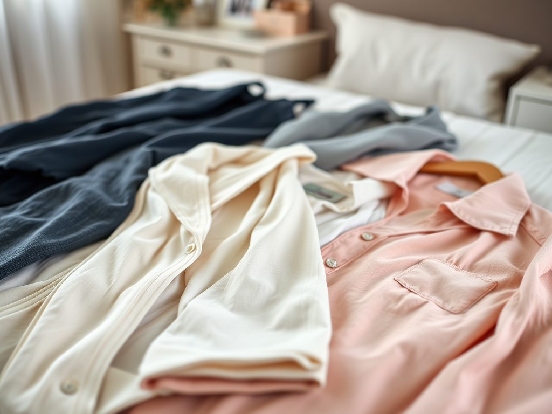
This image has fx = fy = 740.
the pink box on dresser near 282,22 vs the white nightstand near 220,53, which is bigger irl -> the white nightstand
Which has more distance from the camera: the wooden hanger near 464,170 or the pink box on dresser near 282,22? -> the pink box on dresser
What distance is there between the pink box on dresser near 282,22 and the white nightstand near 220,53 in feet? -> 0.8 ft
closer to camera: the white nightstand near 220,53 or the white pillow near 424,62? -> the white pillow
